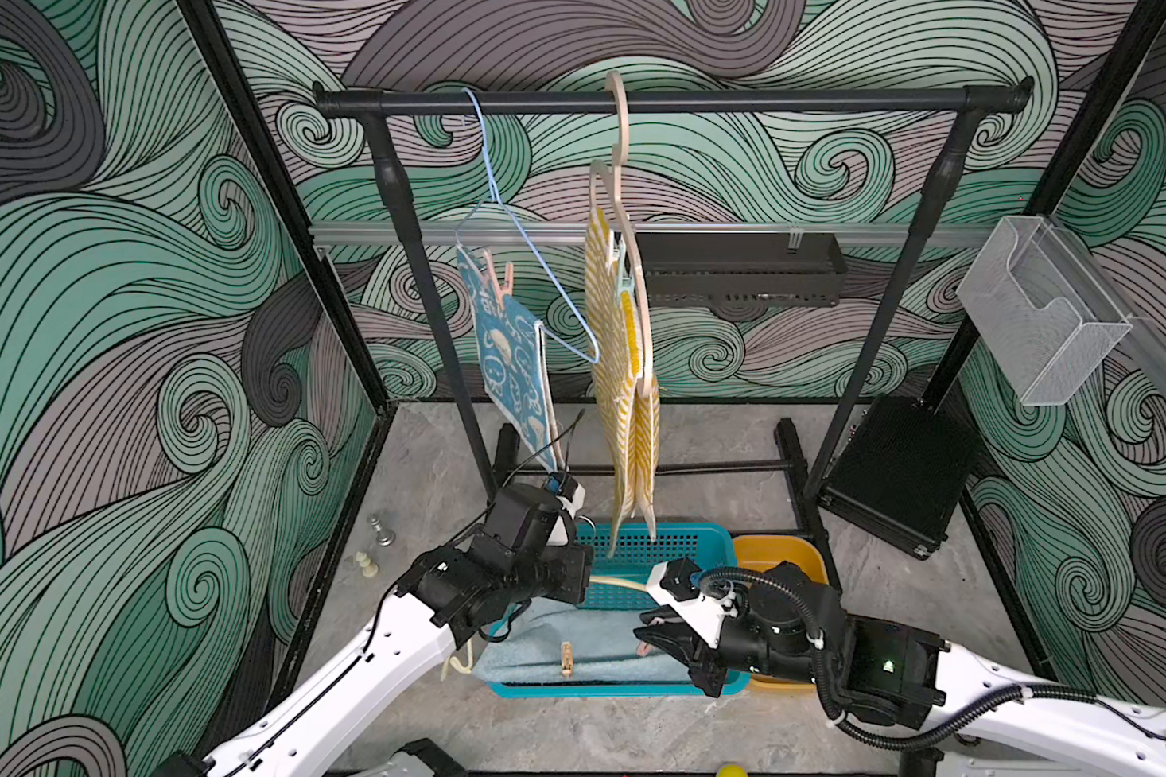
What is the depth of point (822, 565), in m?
0.917
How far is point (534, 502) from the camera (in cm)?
57.0
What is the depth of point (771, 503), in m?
1.074
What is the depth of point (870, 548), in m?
1.009
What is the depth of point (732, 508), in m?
1.067
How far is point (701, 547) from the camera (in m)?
0.935
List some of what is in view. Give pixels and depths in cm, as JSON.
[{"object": "black clothes rack", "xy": [816, 473], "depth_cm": 97.6}, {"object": "yellow striped towel", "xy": [631, 417], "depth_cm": 63.2}, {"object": "silver chess pawn", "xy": [386, 538], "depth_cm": 100.4}]
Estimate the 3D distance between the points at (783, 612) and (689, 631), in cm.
10.9
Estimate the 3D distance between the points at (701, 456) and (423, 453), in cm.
55.3
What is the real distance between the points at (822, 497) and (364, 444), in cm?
92.5
